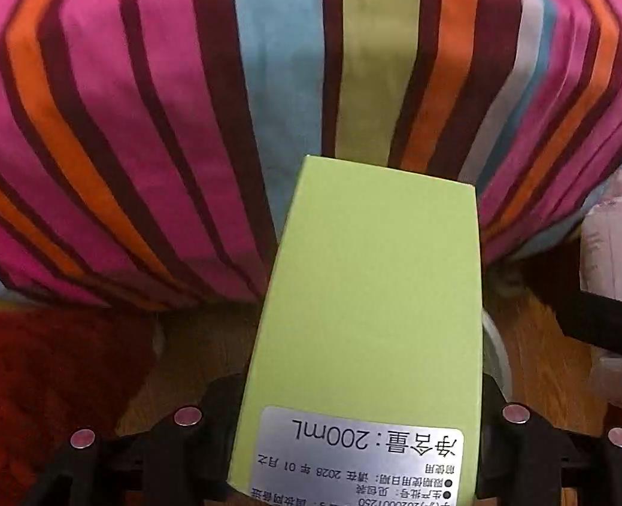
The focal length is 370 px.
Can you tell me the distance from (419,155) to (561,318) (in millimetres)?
115

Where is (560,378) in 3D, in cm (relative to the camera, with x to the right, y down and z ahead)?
(44.8, 22.9, 53.0)

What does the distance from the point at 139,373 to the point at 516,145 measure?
39.5 cm

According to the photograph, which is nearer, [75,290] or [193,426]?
[193,426]

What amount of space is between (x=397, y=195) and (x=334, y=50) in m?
0.074

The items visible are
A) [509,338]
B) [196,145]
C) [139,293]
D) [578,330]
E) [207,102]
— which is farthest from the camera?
[509,338]

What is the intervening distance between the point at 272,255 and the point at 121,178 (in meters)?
0.127

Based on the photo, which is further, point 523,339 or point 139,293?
point 523,339

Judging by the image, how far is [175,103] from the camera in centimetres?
13.2

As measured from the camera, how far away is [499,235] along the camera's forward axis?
1.002 ft

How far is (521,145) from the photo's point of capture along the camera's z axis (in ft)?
0.600

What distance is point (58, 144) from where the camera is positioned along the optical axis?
5.16 inches

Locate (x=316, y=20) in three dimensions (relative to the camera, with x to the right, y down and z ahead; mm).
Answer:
(0, -83, 114)

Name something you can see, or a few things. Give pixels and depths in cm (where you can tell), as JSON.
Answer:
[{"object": "lime-green carton", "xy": [369, 313], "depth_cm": 7.1}, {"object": "red shaggy rug", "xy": [10, 384]}, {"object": "striped bed", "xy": [231, 49], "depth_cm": 11.7}]

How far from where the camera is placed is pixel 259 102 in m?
0.141

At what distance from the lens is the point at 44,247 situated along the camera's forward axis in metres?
0.193

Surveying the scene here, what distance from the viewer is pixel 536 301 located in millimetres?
568

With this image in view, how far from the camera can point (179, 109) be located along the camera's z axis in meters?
0.135
